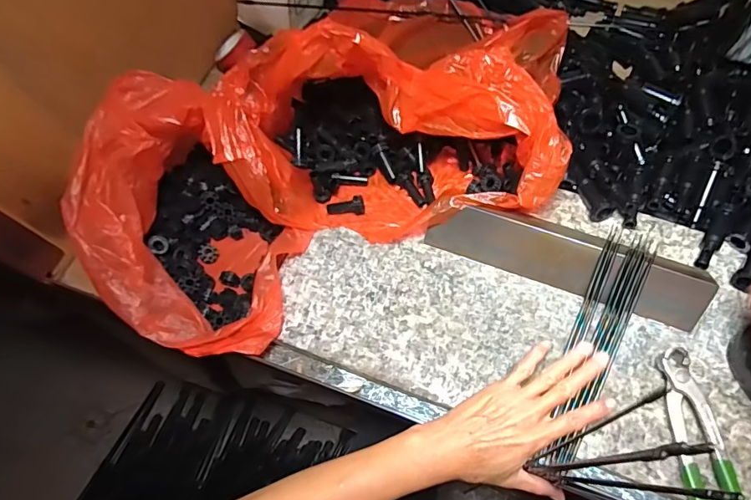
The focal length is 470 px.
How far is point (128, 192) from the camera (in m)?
0.39
